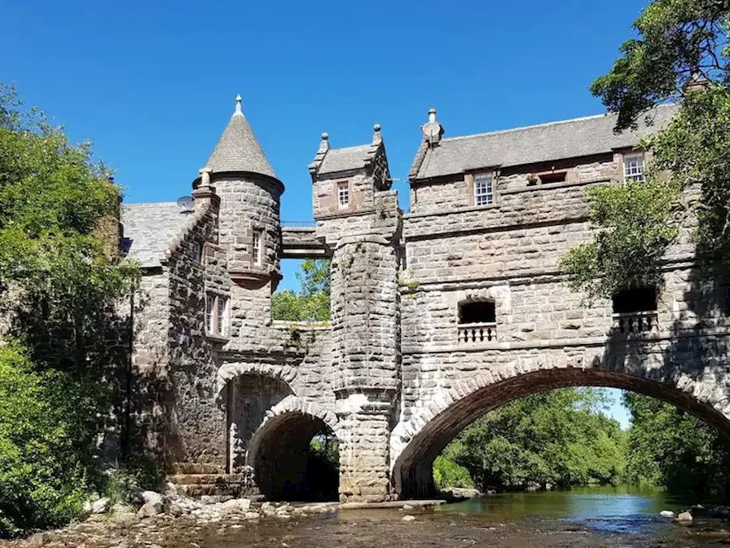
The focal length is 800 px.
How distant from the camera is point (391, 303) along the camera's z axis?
2397cm

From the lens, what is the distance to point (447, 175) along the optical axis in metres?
28.7

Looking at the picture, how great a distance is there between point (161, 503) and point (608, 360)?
12.7 metres

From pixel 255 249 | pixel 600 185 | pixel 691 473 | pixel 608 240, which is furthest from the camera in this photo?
pixel 691 473

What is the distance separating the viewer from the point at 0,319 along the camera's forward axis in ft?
82.5

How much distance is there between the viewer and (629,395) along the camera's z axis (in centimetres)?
5059

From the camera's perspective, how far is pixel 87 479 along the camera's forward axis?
20.4m

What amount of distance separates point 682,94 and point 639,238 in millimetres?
3716

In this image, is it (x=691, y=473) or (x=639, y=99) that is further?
(x=691, y=473)

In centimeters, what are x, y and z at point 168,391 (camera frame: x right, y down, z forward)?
(-583, 349, 2369)

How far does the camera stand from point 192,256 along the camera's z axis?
83.1ft

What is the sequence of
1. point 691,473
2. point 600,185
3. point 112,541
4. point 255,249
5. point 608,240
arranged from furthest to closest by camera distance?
point 691,473 > point 255,249 > point 600,185 > point 608,240 > point 112,541

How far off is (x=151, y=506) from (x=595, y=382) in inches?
520

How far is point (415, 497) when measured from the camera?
27.3 meters

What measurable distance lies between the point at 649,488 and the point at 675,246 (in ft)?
104

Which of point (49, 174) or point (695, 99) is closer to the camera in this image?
point (695, 99)

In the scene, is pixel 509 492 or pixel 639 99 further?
pixel 509 492

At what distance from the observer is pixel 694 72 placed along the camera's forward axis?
18.2 meters

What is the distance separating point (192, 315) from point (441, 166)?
10615 millimetres

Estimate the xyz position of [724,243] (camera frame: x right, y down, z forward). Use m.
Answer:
(8.33, -0.71, 18.86)

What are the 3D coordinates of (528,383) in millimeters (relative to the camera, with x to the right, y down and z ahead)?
(4937, 3315, 24462)

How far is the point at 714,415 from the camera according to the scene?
22.4 m

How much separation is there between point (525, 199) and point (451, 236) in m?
2.41
